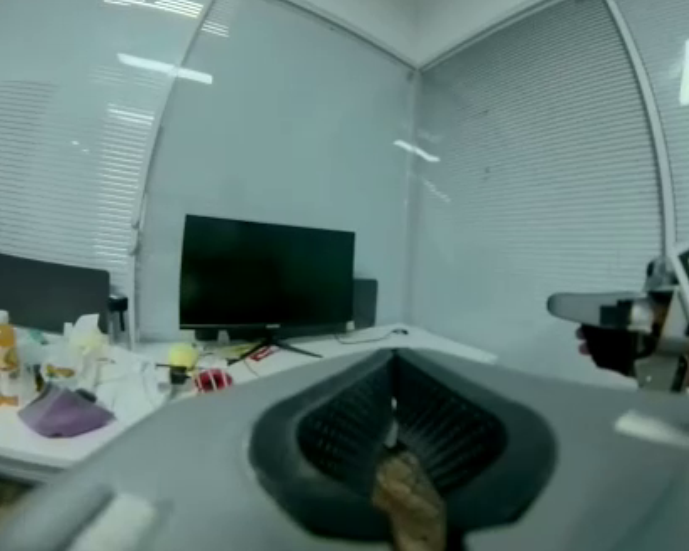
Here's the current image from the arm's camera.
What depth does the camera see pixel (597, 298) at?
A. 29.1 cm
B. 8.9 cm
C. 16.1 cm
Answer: C
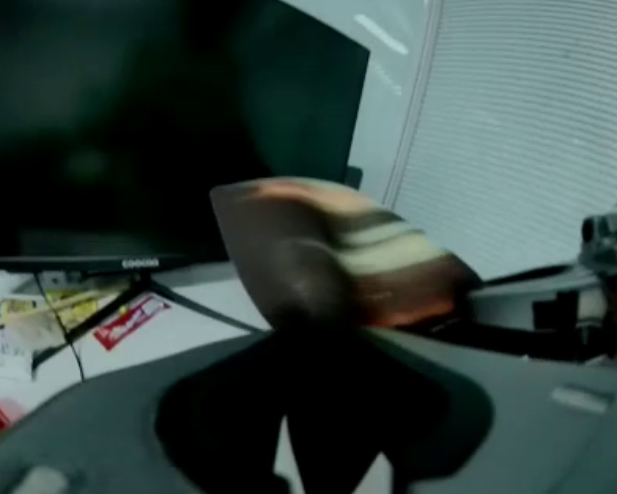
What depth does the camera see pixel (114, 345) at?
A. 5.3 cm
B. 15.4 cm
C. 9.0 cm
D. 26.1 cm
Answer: D
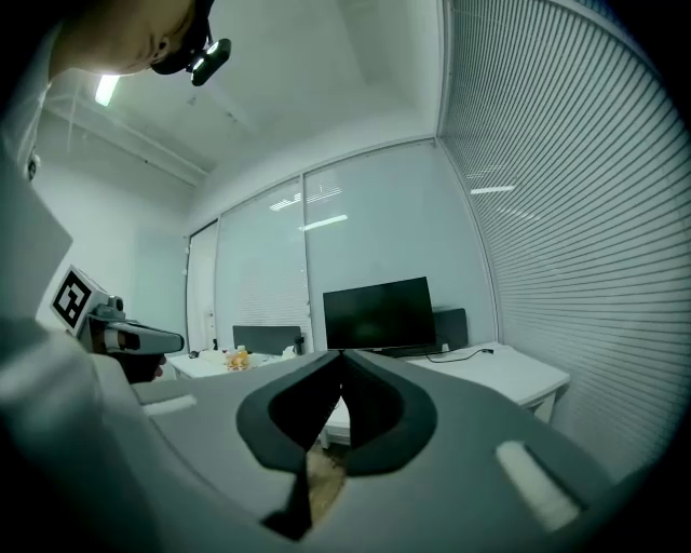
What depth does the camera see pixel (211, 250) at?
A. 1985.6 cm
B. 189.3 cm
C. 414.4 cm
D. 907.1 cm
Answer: B
